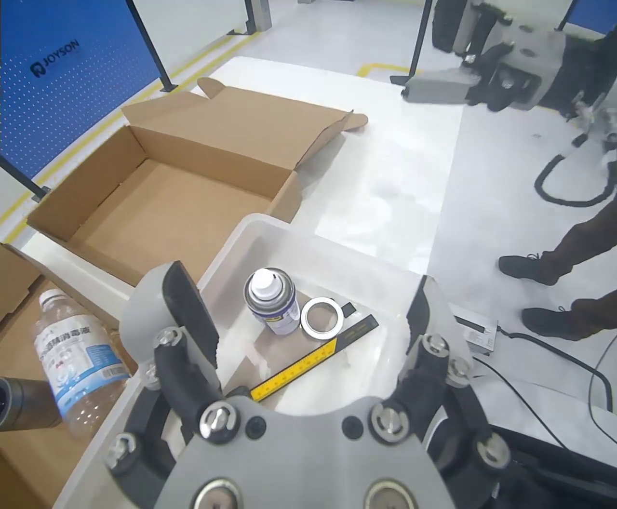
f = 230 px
Question: From the camera's point of view, is the spray can at (x=271, y=301) more than 30 centimeters away? True or false?
Answer: false

Question: What's the z-distance of the point at (x=359, y=65) from the camera?
Answer: Somewhere near 209.9 centimeters.

Question: Give the depth of the yellow caliper at (x=308, y=360) relative to the camera.
Answer: I'd estimate 25.1 centimeters.

Question: What is the depth value of the point at (x=434, y=332)?
Answer: Depth: 8.9 centimeters.

Question: I want to know how far the point at (x=476, y=214) is from the camera.
Answer: Close to 121.3 centimeters.

Question: Range to the point at (x=96, y=58)?
Answer: Depth: 158.6 centimeters.

Question: What depth would a depth sensor at the camera report for the point at (x=303, y=422)?
Answer: Estimated at 6.0 centimeters.

